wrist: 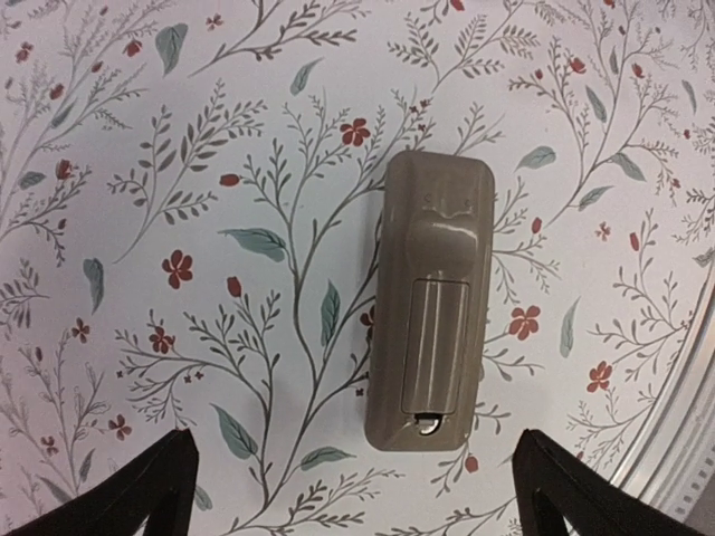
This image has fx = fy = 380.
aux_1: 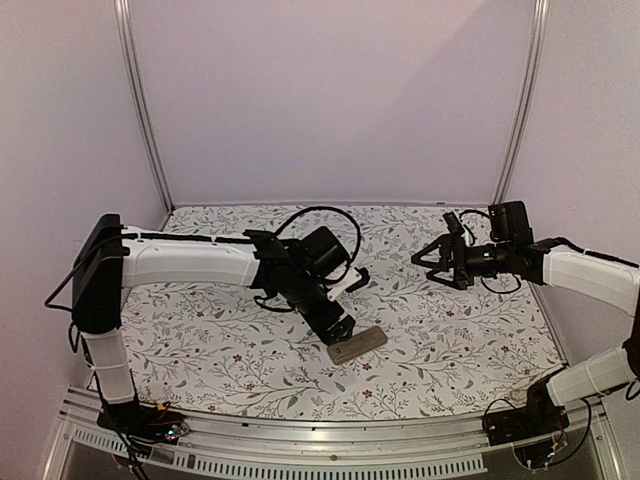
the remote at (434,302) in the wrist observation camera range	14.8 centimeters
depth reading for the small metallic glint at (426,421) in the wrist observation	14.8 centimeters
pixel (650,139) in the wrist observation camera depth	18.1 centimeters
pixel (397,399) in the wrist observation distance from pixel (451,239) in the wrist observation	6.9 centimeters
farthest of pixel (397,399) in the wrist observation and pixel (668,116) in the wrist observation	pixel (668,116) in the wrist observation
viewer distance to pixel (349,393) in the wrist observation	16.9 centimeters
